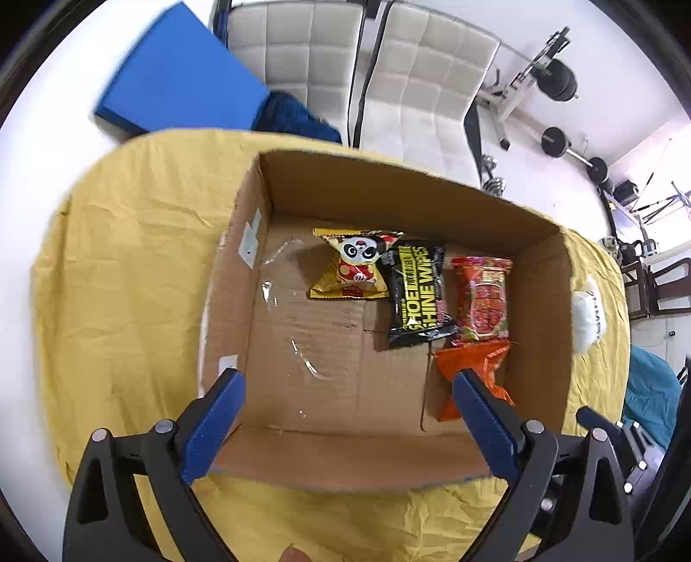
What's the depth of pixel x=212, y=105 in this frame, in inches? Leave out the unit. 16.3
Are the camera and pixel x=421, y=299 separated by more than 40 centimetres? No.
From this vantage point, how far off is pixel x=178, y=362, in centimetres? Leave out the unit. 24.7
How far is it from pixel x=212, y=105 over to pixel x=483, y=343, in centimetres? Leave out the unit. 65.7
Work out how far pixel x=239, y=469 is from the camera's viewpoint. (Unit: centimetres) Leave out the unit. 14.7
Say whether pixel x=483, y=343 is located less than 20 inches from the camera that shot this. Yes.
